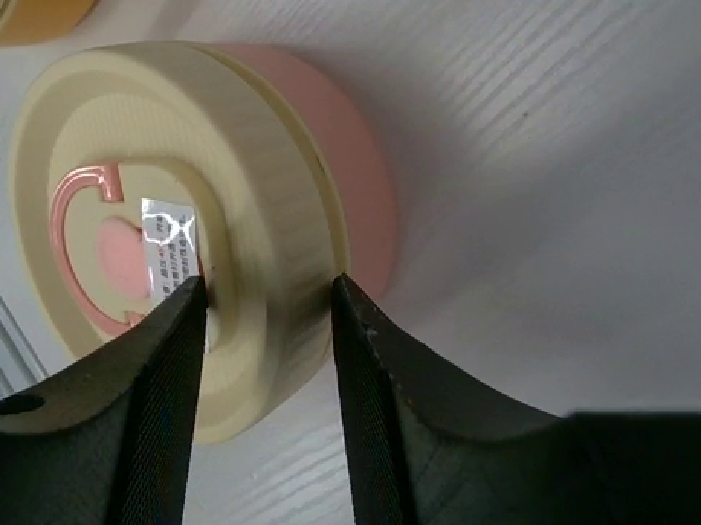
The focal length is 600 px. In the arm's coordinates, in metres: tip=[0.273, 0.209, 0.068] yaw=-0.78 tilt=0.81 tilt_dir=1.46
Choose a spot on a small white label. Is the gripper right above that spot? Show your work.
Small white label: at (168, 223)
Going straight down, the gripper lands at: (267, 287)
Error right in the image ≈ -0.022 m
Error up in the image ≈ 0.016 m
Image right, in the arm's axes = (cos(yaw), sin(yaw)) = (cos(-0.78), sin(-0.78)) = (0.711, -0.703)
Image up, in the arm's axes = (-sin(yaw), cos(yaw)) = (0.703, 0.711)
Move = error right × image right + error up × image up = -0.022 × (0.711, -0.703) + 0.016 × (0.703, 0.711) = (-0.004, 0.027) m
Target = tip + move = (0.273, 0.209) + (-0.004, 0.027) = (0.269, 0.236) m
Distance to move = √((-0.004)² + 0.027²) = 0.027 m
Lined up (within 0.02 m)? 0.027 ≥ 0.02, so no
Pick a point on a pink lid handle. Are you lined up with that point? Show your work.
Pink lid handle: at (87, 177)
Going straight down, the gripper lands at: (267, 287)
Error right in the image ≈ -0.055 m
Error up in the image ≈ 0.023 m
Image right, in the arm's axes = (cos(yaw), sin(yaw)) = (cos(-0.78), sin(-0.78)) = (0.711, -0.703)
Image up, in the arm's axes = (-sin(yaw), cos(yaw)) = (0.703, 0.711)
Move = error right × image right + error up × image up = -0.055 × (0.711, -0.703) + 0.023 × (0.703, 0.711) = (-0.023, 0.055) m
Target = tip + move = (0.273, 0.209) + (-0.023, 0.055) = (0.250, 0.264) m
Distance to move = √((-0.023)² + 0.055²) = 0.060 m
Lined up (within 0.02 m)? 0.060 ≥ 0.02, so no
